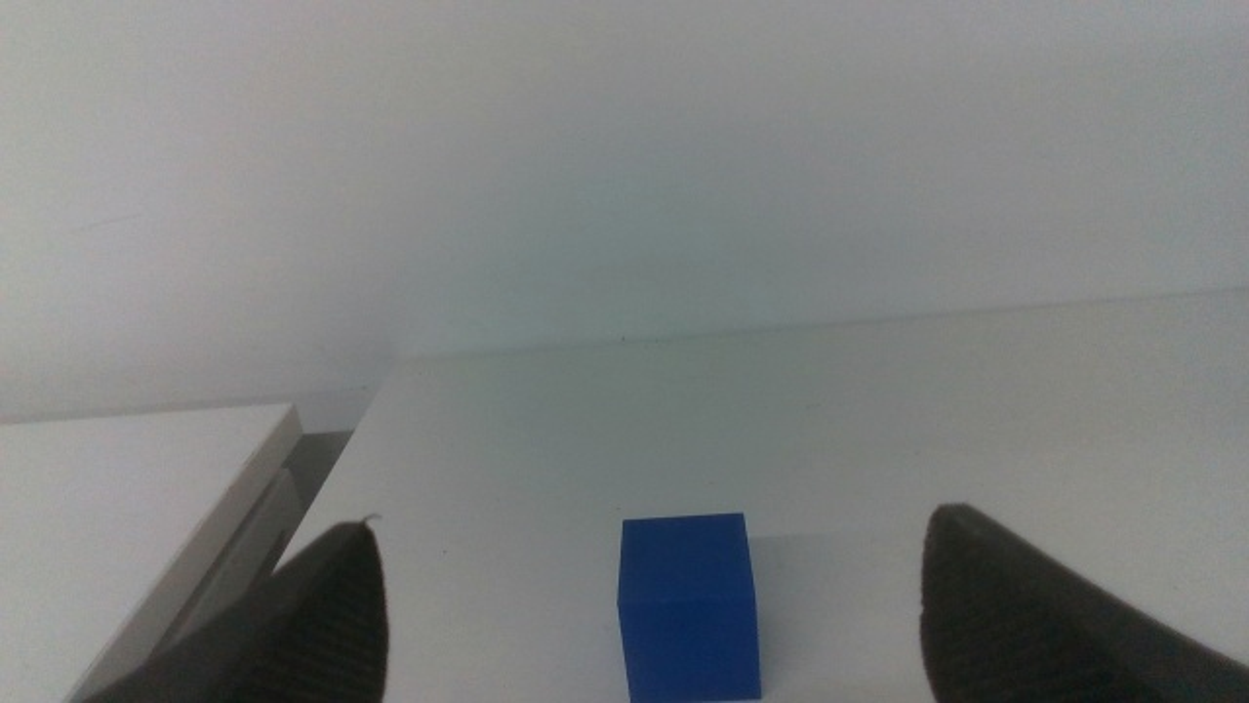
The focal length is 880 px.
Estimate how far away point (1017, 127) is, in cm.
56.1
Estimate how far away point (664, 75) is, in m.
0.55
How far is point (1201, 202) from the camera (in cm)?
58.0
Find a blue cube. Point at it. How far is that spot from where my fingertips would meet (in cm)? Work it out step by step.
Where the fingertips would meet: at (652, 582), depth ≈ 11.9 cm
Blue cube: at (687, 582), depth ≈ 31.5 cm
Forward = object depth - fingertip depth = 31.5 - 11.9 = 19.6 cm
Right of the fingertips ≈ 1.9 cm
Down from the fingertips ≈ 5.1 cm
Total distance = √(forward² + right² + down²) = √(19.6² + 1.9² + 5.1²) = 20.3 cm
